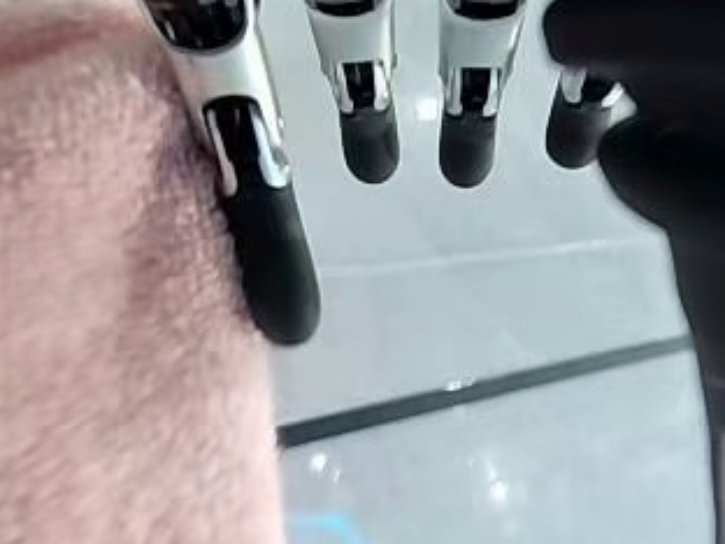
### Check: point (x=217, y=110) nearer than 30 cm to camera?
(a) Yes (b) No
a

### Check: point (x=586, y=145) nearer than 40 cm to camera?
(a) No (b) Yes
b

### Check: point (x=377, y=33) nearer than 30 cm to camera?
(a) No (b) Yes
b

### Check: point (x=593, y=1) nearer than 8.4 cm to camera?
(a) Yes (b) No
a

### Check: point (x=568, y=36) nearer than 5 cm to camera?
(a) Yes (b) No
b

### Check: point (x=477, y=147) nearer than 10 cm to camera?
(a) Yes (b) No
b

